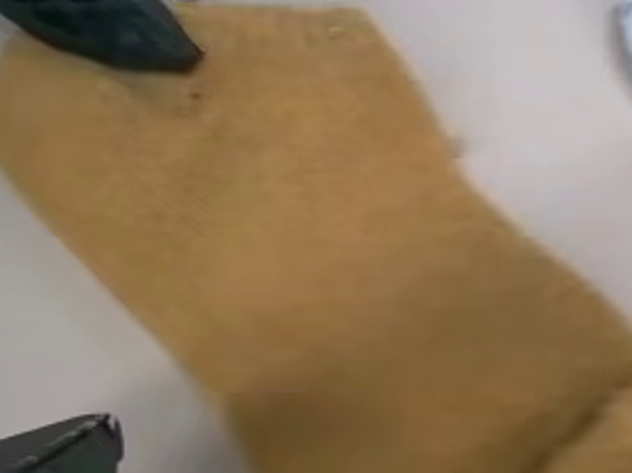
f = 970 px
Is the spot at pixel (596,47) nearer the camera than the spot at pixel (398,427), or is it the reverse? spot at pixel (398,427)
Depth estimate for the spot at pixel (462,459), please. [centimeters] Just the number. 16.5
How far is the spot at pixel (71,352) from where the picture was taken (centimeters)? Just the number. 18.0
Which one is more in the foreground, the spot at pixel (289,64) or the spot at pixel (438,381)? spot at pixel (438,381)
